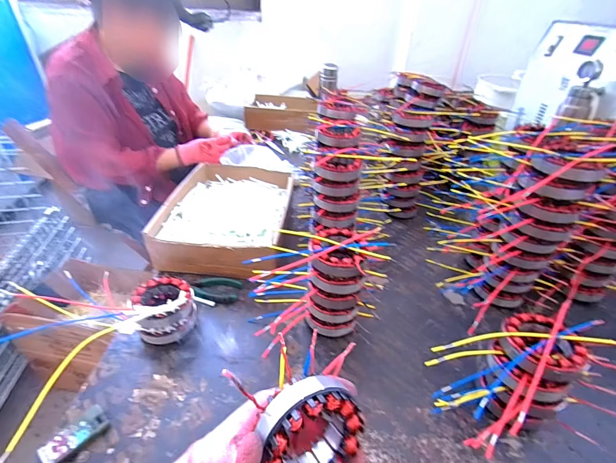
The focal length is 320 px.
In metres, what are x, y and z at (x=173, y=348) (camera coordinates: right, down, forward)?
(-0.206, 0.179, 0.488)

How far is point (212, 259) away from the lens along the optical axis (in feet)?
1.838

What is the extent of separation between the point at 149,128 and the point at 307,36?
1.192 m

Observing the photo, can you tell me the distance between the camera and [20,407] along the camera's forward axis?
0.890 metres

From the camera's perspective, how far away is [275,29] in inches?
68.37

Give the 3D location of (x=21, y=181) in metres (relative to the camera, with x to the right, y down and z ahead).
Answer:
(-1.000, -0.174, 1.106)

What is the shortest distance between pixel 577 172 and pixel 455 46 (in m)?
1.243

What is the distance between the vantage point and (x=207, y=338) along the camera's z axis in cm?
50.5

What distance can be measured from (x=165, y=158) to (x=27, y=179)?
62.5 cm

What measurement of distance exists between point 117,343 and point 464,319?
56.9 cm

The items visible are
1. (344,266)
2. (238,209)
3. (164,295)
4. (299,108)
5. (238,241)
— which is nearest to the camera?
(344,266)

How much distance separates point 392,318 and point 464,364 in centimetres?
12.7

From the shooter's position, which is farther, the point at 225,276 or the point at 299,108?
the point at 299,108

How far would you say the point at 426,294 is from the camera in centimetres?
61.0

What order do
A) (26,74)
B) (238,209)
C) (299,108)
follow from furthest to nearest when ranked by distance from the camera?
(26,74) > (299,108) > (238,209)

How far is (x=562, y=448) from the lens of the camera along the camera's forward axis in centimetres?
40.3

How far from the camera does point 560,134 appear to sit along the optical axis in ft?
1.720

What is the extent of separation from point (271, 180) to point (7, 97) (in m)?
1.584

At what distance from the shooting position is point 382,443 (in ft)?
1.298

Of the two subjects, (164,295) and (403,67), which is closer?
(164,295)

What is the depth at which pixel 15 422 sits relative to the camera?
0.867 metres

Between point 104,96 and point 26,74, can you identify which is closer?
point 104,96

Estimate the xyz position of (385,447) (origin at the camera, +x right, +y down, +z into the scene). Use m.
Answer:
(0.096, 0.267, 0.393)
